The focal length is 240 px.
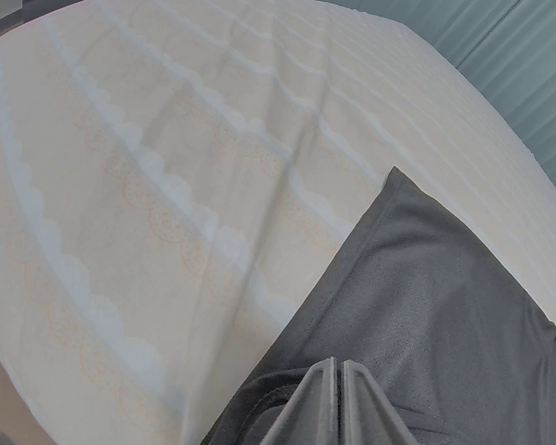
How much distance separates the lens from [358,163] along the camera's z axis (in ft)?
0.72

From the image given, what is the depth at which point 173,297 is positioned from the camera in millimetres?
125

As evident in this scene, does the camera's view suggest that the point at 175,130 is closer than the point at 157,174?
No

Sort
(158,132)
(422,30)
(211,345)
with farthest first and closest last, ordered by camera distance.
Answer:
(422,30) > (158,132) > (211,345)

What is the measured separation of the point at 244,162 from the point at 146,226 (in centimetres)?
7.8

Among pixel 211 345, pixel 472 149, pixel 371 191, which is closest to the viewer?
pixel 211 345

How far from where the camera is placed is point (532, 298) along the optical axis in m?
0.21

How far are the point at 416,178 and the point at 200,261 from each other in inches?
9.10

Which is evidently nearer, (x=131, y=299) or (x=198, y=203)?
(x=131, y=299)

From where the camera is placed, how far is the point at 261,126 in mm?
200

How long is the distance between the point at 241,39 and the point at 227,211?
0.838 ft

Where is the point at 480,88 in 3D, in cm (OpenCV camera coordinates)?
(104.8, -78.4, 94.3)

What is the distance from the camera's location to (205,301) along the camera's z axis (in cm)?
12.8

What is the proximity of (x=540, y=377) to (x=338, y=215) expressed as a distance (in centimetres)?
31.7

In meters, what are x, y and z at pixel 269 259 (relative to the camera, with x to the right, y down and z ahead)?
(-0.006, 0.023, 0.150)

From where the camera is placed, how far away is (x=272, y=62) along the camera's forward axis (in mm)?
261

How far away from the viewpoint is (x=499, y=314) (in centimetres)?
16.8

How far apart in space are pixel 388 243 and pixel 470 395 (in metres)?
0.14

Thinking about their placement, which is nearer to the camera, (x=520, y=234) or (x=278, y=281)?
(x=278, y=281)

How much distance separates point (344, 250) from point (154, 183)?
0.13m

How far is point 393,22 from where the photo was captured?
81.1 cm

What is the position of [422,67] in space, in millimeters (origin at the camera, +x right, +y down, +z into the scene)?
(364, -437, 525)

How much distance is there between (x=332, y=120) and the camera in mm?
238
